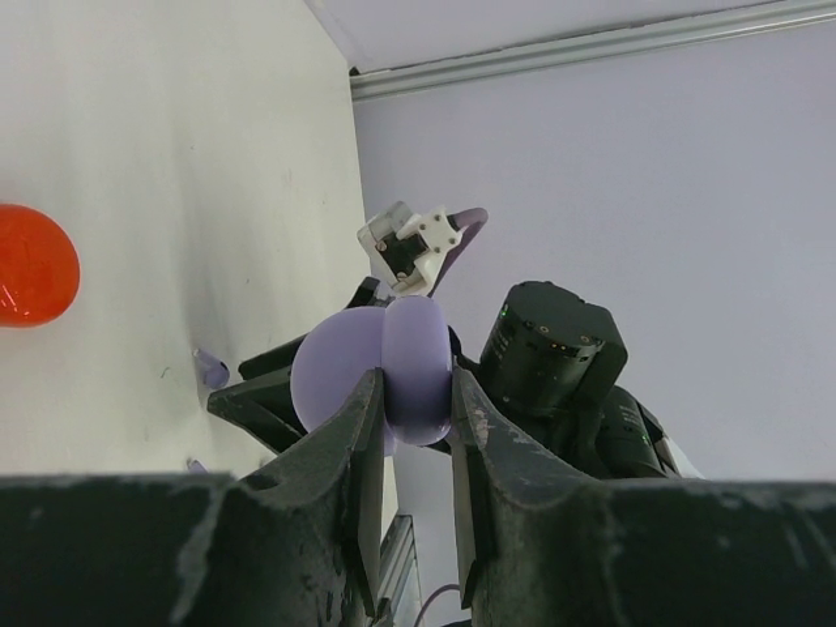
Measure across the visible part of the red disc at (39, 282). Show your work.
Physical size ≈ 4.6 cm
Edge pixels: (39, 213), (39, 323)
Apparent size = 323 - 213 = 110 px
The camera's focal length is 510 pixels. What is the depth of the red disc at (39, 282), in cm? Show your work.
Distance = focal length × physical size / apparent size = 510 × 4.6 / 110 = 21.3 cm
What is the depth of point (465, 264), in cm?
83.4
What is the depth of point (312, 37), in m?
0.624
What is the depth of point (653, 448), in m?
0.323
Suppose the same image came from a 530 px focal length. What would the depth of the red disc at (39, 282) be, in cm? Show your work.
Distance = focal length × physical size / apparent size = 530 × 4.6 / 110 = 22.2 cm
